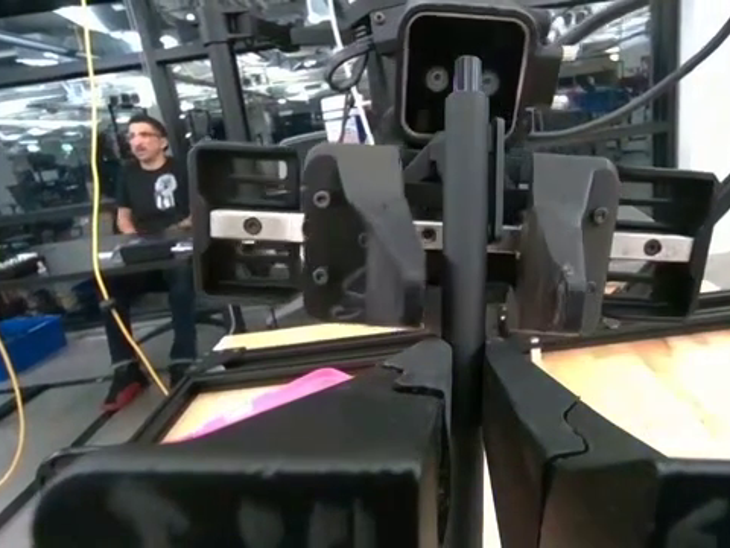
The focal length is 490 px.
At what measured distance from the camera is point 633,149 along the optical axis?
3.010 meters

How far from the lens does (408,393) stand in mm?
69

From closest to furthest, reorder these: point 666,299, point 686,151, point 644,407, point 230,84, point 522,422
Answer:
1. point 522,422
2. point 666,299
3. point 644,407
4. point 230,84
5. point 686,151

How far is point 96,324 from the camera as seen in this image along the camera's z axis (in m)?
3.447

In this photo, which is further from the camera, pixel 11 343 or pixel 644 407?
pixel 11 343

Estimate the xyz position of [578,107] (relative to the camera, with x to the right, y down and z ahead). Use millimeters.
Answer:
(1417, -1107, 3140)

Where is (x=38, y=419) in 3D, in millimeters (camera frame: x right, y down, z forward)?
(-1541, 692, 2491)

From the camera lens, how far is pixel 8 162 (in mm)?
3447

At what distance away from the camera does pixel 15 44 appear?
332.3 centimetres

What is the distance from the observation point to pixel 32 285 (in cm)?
187.8

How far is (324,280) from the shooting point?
16.8 centimetres

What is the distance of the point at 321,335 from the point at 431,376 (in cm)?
64.8

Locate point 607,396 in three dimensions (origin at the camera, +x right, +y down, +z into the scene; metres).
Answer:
(0.242, 0.122, 0.466)

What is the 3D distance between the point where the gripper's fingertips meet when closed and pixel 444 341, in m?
0.013

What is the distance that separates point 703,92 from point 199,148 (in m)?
3.401

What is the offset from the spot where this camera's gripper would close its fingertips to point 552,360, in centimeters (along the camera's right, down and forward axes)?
(19.7, 8.0, 44.5)

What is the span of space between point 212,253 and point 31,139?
3.967 m

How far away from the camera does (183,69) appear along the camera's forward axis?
3331 mm

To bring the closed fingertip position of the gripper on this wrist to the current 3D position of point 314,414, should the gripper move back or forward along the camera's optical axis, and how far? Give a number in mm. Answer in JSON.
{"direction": "back", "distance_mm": 51}

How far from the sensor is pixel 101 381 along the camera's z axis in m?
2.772

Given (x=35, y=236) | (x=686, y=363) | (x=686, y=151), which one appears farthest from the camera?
(x=35, y=236)

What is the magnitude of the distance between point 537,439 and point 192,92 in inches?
145.71

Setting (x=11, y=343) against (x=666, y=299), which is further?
(x=11, y=343)

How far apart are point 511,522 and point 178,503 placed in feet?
0.184

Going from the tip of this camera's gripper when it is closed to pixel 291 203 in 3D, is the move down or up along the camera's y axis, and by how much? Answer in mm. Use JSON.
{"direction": "up", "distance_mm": 46}

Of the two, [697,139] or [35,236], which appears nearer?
[697,139]

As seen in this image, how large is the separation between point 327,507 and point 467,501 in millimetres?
69
